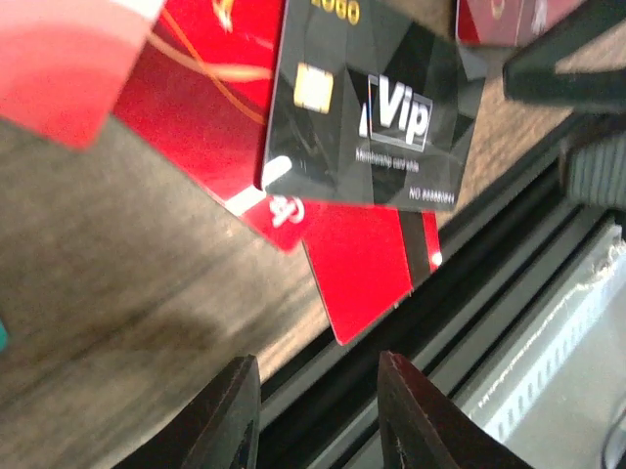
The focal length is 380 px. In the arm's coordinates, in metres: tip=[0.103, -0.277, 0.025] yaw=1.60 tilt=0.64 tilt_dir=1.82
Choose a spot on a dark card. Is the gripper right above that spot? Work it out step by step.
Dark card: pixel (377, 97)
Where the gripper would land: (277, 341)
Offset right in the image ≈ 0.032 m
Offset up in the image ≈ 0.067 m
Image right, in the arm's axes = (cos(yaw), sin(yaw)) = (cos(1.60), sin(1.60)) = (-0.029, 1.000)
Image up, in the arm's axes = (-sin(yaw), cos(yaw)) = (-1.000, -0.029)
Move = offset right × image right + offset up × image up = 0.032 × (-0.029, 1.000) + 0.067 × (-1.000, -0.029) = (-0.068, 0.030) m
Target = tip + move = (0.103, -0.277) + (-0.068, 0.030) = (0.035, -0.247) m
Length of the move = √((-0.068)² + 0.030²) = 0.074 m
Lined up (within 0.02 m)? 0.074 ≥ 0.02, so no
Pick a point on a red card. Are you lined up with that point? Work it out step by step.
Red card: pixel (68, 51)
Where the gripper would land: (277, 341)
Offset right in the image ≈ -0.040 m
Offset up in the image ≈ 0.073 m
Image right, in the arm's axes = (cos(yaw), sin(yaw)) = (cos(1.60), sin(1.60)) = (-0.029, 1.000)
Image up, in the arm's axes = (-sin(yaw), cos(yaw)) = (-1.000, -0.029)
Move = offset right × image right + offset up × image up = -0.040 × (-0.029, 1.000) + 0.073 × (-1.000, -0.029) = (-0.072, -0.042) m
Target = tip + move = (0.103, -0.277) + (-0.072, -0.042) = (0.031, -0.319) m
Length of the move = √((-0.072)² + (-0.042)²) = 0.083 m
Lined up (within 0.02 m)? 0.083 ≥ 0.02, so no
